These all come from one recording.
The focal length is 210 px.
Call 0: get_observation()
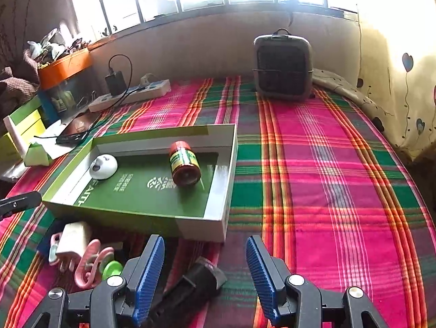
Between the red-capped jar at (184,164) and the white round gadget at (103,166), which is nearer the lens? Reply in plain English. Closer: the red-capped jar
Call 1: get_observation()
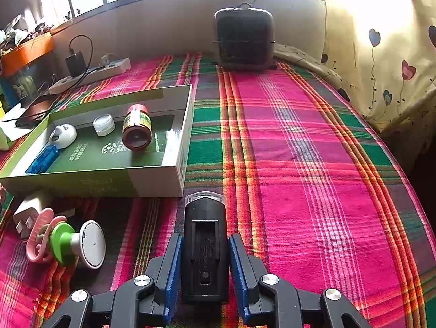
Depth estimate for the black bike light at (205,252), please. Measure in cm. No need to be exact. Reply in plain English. Somewhere near 11 centimeters.
